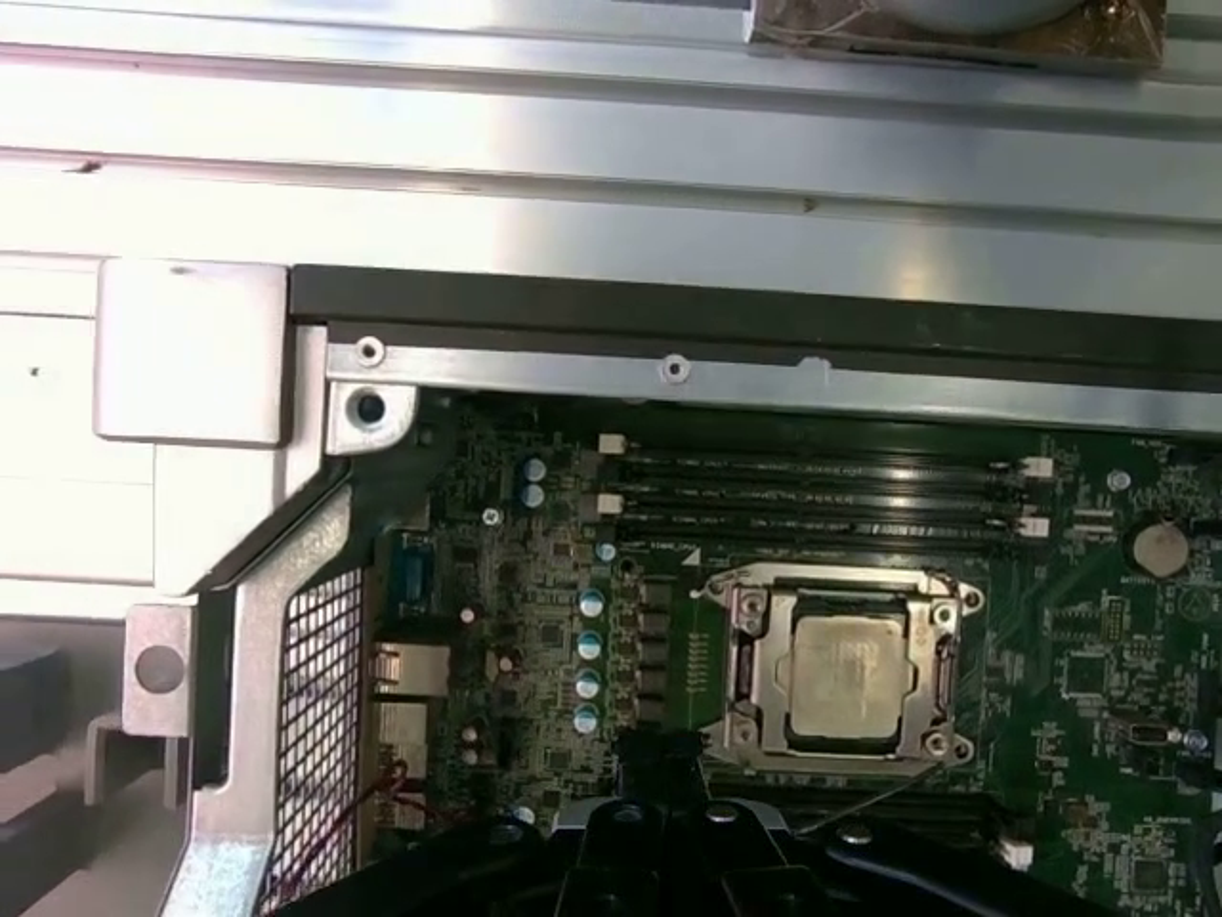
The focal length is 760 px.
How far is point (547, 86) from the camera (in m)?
0.294
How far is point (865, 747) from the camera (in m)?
0.271
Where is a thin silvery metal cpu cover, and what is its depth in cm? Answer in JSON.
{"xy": [839, 581], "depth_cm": 27.2}
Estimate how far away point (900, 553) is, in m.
0.273
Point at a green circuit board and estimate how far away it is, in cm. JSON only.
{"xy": [1087, 669], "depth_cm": 27.7}
